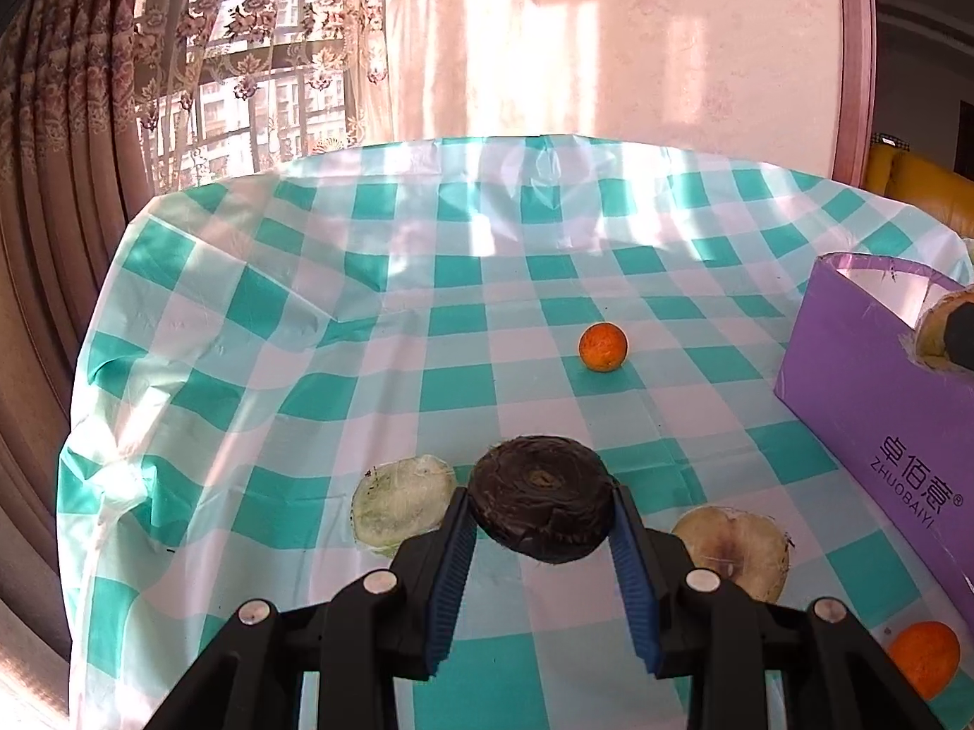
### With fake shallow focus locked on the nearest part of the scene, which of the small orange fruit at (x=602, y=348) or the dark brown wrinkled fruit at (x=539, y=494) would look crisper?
The dark brown wrinkled fruit.

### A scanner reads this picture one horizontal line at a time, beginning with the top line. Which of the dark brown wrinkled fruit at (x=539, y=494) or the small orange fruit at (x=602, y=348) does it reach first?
The small orange fruit.

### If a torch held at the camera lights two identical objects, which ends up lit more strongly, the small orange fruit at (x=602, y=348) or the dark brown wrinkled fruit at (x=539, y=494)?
The dark brown wrinkled fruit.

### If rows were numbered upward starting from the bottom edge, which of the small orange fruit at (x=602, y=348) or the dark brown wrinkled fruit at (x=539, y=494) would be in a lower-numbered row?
The dark brown wrinkled fruit.

